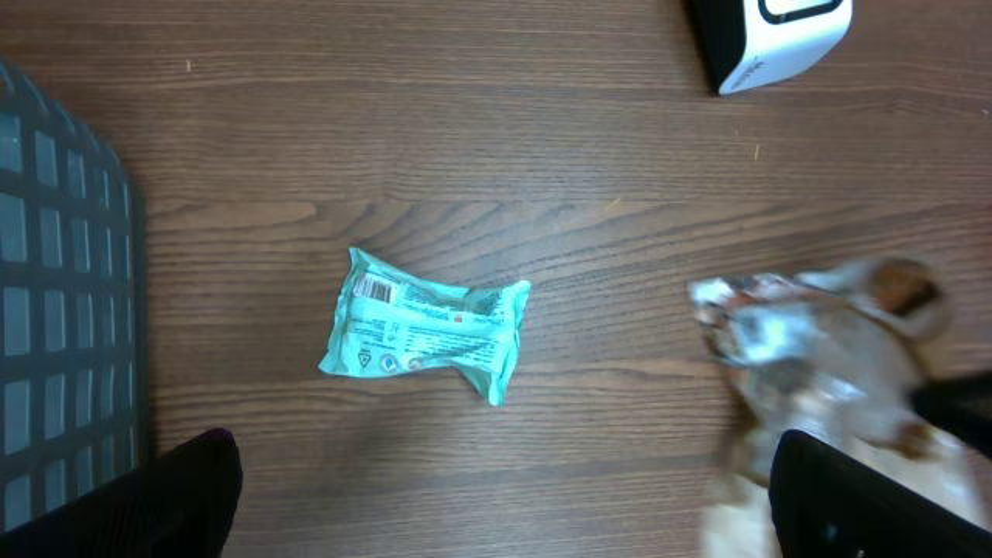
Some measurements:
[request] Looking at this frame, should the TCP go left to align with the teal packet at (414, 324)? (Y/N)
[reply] Y
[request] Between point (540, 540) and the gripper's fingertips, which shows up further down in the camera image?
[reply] point (540, 540)
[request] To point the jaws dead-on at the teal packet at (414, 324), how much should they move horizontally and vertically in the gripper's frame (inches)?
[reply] 2.1 left / 3.8 down
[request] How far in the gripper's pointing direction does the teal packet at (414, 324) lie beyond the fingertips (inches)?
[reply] 8.3
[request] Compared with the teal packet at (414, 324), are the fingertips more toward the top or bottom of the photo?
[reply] bottom
